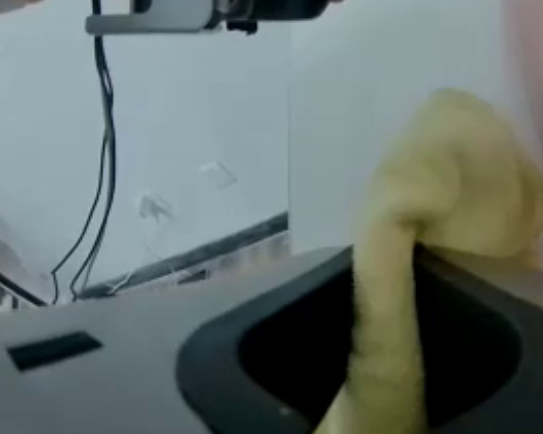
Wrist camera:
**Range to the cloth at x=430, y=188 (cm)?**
9.7 centimeters.

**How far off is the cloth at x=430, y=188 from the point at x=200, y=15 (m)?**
0.117 meters.

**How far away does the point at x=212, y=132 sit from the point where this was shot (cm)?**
90.6 centimeters.

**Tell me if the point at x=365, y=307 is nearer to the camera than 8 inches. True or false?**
True.

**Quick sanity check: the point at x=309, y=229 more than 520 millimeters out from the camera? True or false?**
False.

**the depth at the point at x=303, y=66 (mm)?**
348 millimeters.

